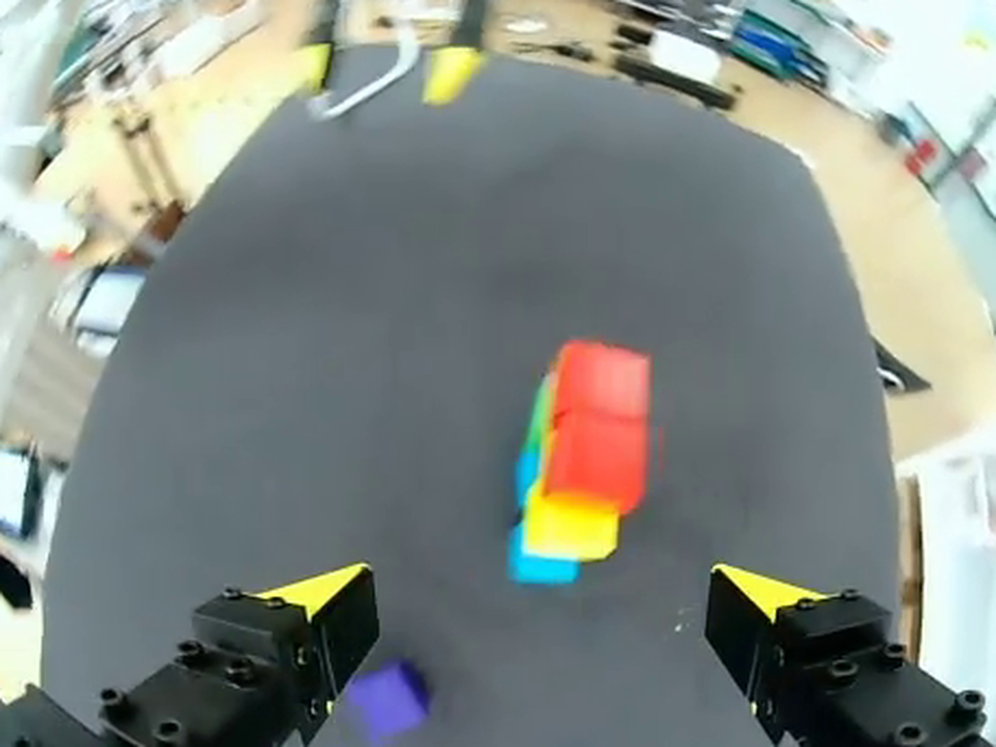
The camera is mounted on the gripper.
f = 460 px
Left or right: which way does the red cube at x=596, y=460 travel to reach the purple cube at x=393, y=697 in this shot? Left.
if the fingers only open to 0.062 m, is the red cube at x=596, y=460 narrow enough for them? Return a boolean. True
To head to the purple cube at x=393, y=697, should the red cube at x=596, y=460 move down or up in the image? Down.
